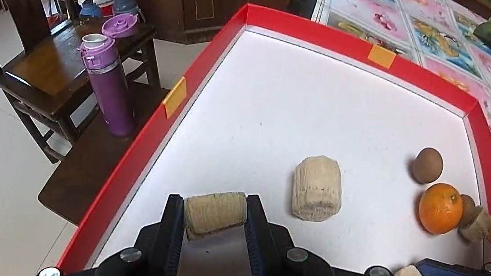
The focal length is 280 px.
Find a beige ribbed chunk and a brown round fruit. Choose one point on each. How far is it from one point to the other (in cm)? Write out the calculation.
Beige ribbed chunk: pixel (214, 214), depth ≈ 10.5 cm
Brown round fruit: pixel (428, 165), depth ≈ 13.7 cm
Difference across the image ≈ 13.7 cm
Depth difference = 13.7 − 10.5 = 3.2 cm
Straight-line distance = √(difference across the image² + depth difference²) = √(13.7² + 3.2²) = 14.1 cm
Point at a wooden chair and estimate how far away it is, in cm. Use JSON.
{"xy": [55, 70], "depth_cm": 67.6}
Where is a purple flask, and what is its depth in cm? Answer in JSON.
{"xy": [107, 85], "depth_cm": 44.1}
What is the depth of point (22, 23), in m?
0.686
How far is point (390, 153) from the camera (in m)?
0.167
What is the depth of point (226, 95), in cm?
19.3
